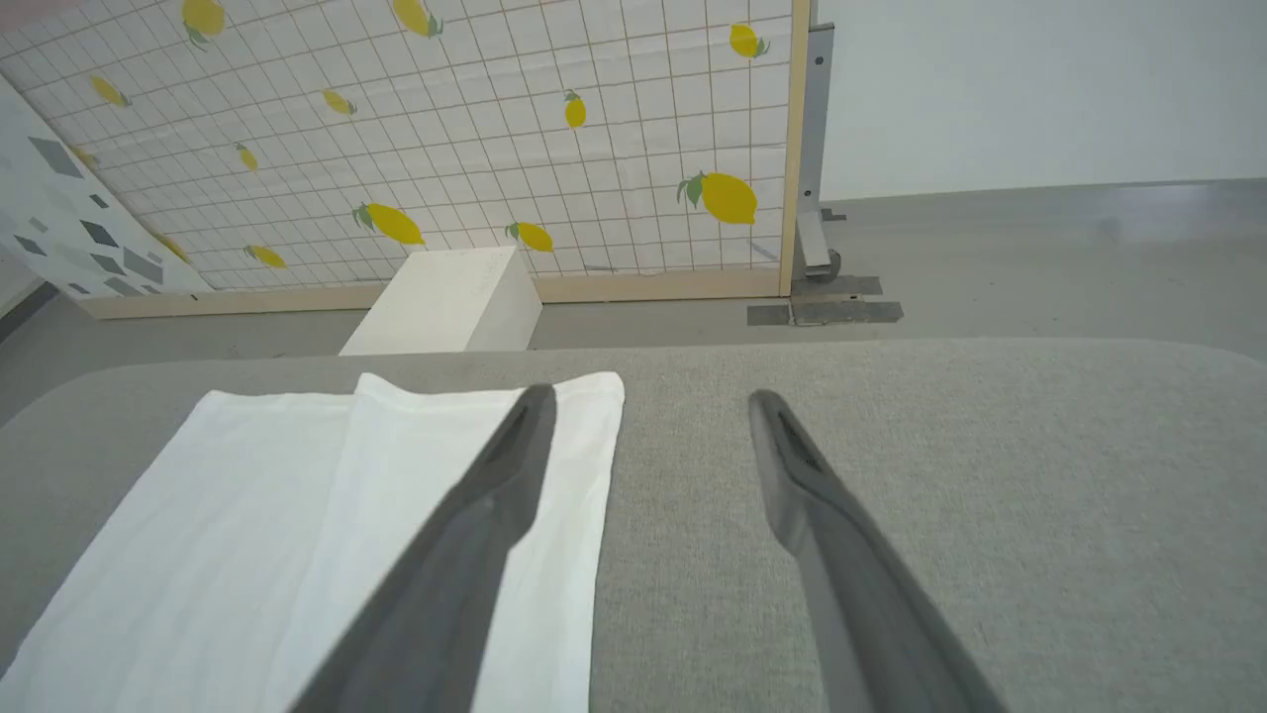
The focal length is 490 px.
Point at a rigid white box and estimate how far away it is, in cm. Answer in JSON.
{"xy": [445, 301], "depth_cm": 80.6}
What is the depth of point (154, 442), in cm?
36.5
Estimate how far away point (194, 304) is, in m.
1.176
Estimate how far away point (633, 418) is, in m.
0.301
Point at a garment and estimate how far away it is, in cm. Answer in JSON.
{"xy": [298, 516], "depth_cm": 28.6}
